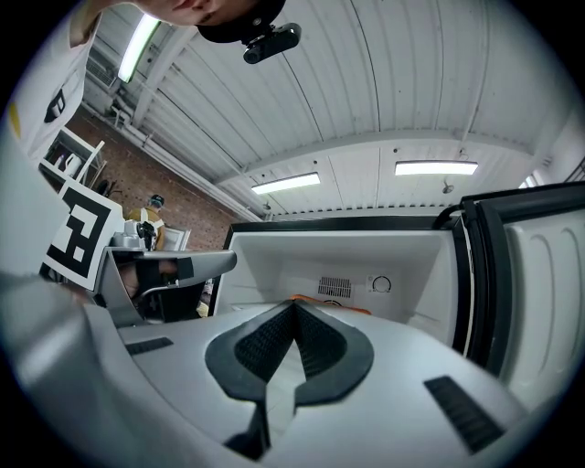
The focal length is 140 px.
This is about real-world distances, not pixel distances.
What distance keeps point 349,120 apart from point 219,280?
190.5 cm

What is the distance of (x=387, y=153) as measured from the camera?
5.091 feet

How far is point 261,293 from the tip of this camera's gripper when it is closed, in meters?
0.256

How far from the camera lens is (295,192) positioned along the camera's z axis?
9.389 feet

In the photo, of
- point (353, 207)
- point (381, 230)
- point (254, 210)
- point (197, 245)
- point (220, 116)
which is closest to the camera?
point (381, 230)

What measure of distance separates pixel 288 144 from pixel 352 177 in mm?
1197

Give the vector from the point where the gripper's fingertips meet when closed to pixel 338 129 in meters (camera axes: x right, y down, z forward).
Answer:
(0.562, -1.303, 1.316)

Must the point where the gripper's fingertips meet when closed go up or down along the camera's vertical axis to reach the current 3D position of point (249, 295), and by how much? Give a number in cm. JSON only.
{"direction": "down", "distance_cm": 9.5}

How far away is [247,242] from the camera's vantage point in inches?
10.79

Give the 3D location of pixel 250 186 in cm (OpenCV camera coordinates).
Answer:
(-91.5, -96.9, 281.6)

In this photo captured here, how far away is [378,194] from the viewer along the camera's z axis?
241.8 cm

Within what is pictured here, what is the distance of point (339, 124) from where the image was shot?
1.362 metres

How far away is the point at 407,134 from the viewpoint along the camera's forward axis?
1.112m

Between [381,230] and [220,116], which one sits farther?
[220,116]

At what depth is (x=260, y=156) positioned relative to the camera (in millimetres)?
2035

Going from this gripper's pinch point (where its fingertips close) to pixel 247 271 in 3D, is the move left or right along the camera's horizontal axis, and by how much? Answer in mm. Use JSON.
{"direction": "left", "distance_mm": 96}

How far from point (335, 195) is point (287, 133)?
62.10 inches

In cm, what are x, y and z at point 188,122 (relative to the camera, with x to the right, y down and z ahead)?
(-147.9, -153.0, 135.9)

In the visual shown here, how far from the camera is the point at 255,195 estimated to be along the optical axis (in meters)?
3.143

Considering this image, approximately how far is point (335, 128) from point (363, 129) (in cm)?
33.7

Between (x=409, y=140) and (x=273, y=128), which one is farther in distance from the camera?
(x=273, y=128)

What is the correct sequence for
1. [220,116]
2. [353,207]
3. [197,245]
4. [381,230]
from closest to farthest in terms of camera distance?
[381,230], [220,116], [197,245], [353,207]

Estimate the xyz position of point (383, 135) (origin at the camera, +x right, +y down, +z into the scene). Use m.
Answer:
(1.050, -1.113, 1.247)

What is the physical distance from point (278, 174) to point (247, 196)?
125.6cm

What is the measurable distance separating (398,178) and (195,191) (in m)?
3.834

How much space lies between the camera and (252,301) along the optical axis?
0.981 feet

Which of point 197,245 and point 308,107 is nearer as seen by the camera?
point 308,107
